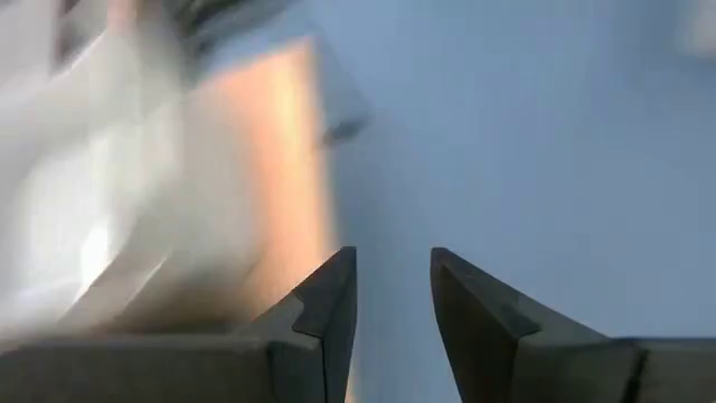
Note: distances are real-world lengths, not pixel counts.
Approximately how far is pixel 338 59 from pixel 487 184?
219 millimetres

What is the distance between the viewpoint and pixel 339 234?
0.371 m

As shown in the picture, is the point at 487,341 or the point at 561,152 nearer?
the point at 487,341

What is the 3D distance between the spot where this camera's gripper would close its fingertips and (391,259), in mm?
245

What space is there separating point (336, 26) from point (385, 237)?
257 mm

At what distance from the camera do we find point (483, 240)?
0.330m

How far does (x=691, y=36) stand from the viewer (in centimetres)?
31.4

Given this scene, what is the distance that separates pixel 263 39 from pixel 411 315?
0.371 meters

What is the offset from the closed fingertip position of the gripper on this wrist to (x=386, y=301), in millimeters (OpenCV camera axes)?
(14, 73, 234)

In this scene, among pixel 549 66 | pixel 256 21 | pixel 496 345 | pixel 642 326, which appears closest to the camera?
pixel 496 345

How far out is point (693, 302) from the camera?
0.275 metres

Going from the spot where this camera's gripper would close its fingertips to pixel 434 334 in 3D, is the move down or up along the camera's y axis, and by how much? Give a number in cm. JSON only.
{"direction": "down", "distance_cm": 9.7}

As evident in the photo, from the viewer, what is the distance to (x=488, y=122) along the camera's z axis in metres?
0.350

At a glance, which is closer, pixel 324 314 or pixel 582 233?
pixel 324 314

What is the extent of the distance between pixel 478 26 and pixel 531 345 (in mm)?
391

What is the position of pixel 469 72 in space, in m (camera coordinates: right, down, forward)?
(0.110, -0.135, 0.366)

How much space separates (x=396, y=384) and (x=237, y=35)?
0.449m

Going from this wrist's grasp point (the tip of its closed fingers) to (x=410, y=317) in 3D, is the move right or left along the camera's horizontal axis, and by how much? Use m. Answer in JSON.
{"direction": "right", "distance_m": 0.035}

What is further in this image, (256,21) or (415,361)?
(256,21)

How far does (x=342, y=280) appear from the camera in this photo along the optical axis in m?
0.083

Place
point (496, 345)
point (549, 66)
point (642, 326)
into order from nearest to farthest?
1. point (496, 345)
2. point (642, 326)
3. point (549, 66)

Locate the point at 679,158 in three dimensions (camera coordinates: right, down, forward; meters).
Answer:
(0.265, -0.039, 0.298)

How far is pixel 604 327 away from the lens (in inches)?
11.36

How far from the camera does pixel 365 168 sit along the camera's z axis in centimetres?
37.7

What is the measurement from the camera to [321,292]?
7.6 cm

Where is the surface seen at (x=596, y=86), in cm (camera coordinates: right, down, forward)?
(21.5, -10.8, 32.8)

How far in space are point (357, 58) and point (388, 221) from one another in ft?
0.620
